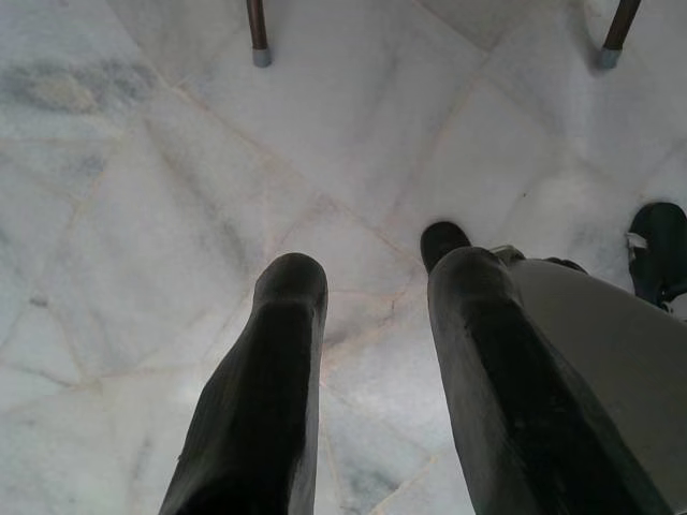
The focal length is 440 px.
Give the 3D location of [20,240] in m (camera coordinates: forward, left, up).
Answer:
(0.688, 0.515, 0.023)

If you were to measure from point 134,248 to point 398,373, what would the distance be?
438mm

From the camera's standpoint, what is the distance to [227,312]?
0.656 meters

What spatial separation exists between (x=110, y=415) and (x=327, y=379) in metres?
0.367

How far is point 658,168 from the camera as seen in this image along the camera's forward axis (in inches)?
22.30

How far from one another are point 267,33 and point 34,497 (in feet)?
2.754

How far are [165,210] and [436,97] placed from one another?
0.420 metres

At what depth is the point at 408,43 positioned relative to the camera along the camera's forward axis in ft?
1.926

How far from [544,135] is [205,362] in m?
0.584

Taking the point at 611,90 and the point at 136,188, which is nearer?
the point at 611,90

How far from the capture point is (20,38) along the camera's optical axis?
658 mm

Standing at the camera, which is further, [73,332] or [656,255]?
[73,332]

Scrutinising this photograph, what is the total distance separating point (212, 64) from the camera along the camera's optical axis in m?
0.619

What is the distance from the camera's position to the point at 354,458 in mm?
661

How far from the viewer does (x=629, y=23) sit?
0.507 metres

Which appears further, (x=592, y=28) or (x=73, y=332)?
(x=73, y=332)

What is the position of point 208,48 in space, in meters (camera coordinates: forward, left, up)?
(0.618, 0.196, 0.292)

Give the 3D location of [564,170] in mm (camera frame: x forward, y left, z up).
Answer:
(580, -287, 114)

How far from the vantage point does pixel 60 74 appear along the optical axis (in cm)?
65.2

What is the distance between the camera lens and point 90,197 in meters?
0.663

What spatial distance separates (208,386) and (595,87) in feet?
2.093
